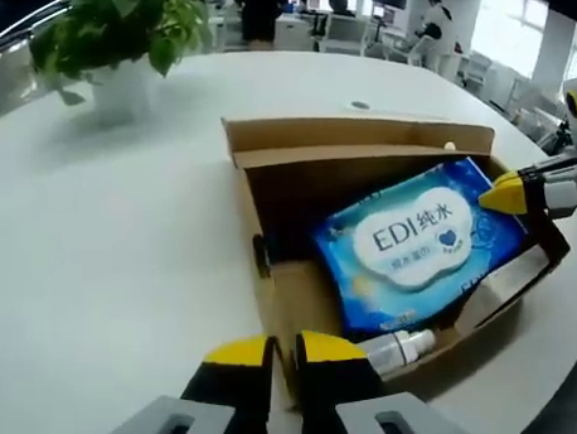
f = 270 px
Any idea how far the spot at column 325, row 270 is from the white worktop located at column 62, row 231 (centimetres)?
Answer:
30.9 cm
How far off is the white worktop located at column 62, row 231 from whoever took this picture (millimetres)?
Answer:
236 mm
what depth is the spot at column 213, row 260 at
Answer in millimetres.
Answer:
232 mm
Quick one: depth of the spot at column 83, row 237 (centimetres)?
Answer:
23.4 cm
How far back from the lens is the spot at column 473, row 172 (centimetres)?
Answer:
20.3 cm
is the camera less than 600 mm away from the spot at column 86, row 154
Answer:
yes
